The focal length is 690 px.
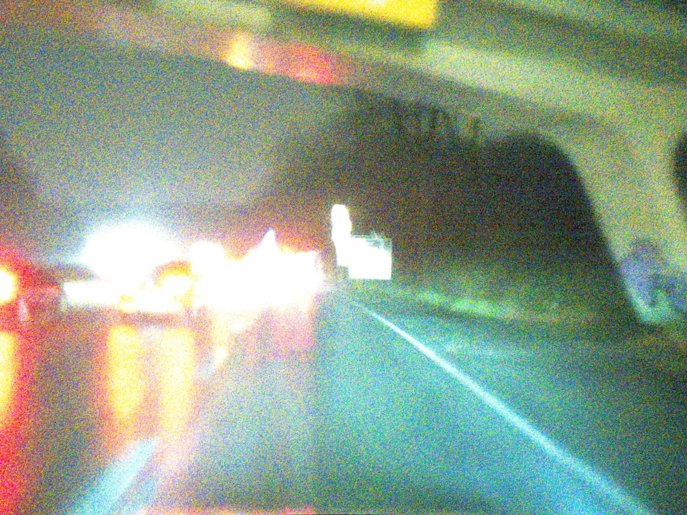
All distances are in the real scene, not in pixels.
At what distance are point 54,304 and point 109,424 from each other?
1226cm

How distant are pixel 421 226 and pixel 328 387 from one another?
4333cm

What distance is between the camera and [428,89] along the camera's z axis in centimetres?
1552

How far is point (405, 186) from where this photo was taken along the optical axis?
6111 cm

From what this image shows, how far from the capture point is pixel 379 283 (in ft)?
127

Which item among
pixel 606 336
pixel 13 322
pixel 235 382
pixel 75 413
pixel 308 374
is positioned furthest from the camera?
pixel 606 336

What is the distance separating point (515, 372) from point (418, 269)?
23.1 m

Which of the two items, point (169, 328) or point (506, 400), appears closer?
point (506, 400)

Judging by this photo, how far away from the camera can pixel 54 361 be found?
9.99 m

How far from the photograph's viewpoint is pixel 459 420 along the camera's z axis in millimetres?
6633

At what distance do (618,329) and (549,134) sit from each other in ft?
16.3

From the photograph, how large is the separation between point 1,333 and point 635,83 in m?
15.2

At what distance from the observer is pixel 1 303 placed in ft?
47.3

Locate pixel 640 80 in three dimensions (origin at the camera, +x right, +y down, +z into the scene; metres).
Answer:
(7.01, -3.97, 16.43)

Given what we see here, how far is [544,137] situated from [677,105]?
3135mm

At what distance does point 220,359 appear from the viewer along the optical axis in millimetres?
10449

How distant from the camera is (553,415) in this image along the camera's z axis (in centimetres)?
700

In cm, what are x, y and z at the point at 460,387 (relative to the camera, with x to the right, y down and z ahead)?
(139, 147, 825)

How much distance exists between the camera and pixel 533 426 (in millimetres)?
6457

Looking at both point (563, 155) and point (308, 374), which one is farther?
point (563, 155)

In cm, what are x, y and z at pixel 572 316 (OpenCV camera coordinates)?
(641, 157, 1952)

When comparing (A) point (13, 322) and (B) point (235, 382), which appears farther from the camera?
(A) point (13, 322)

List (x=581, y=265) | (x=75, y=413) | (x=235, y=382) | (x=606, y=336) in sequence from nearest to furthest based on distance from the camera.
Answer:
(x=75, y=413) → (x=235, y=382) → (x=606, y=336) → (x=581, y=265)
